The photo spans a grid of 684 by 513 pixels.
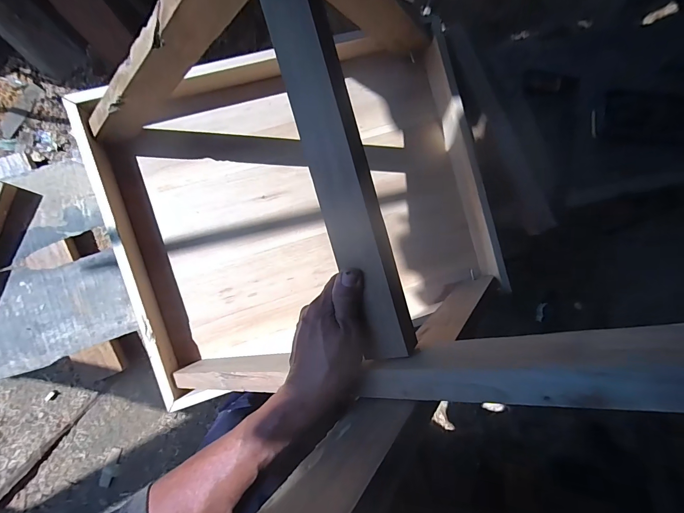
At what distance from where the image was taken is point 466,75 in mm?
674

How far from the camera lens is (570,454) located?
119.2 centimetres

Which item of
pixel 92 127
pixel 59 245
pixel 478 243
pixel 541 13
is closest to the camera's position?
pixel 92 127

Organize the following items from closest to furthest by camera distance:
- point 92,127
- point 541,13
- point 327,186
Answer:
1. point 327,186
2. point 92,127
3. point 541,13

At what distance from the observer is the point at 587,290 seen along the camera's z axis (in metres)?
1.209

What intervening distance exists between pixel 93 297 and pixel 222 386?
1.067 ft

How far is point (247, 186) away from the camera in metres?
0.614

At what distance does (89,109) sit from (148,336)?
37.0 cm

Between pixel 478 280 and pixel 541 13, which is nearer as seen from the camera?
pixel 478 280

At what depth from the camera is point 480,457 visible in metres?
1.154

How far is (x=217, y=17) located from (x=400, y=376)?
41.4 centimetres

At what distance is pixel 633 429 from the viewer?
4.275 feet

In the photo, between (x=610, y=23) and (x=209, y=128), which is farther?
(x=610, y=23)

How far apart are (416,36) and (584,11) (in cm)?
112.9

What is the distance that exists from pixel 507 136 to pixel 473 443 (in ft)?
3.337

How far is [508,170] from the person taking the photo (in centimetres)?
69.4

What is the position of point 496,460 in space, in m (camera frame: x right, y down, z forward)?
(0.532, 0.707, 1.160)

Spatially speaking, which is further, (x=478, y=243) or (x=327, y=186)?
(x=478, y=243)

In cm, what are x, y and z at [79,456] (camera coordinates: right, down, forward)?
(-78.1, 59.7, 96.0)

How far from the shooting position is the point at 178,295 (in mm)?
587

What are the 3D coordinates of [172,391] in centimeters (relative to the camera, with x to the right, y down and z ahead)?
(-27.6, 22.0, 53.2)

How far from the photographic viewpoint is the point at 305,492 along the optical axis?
0.201m

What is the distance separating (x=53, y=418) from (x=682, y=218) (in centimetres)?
211.0
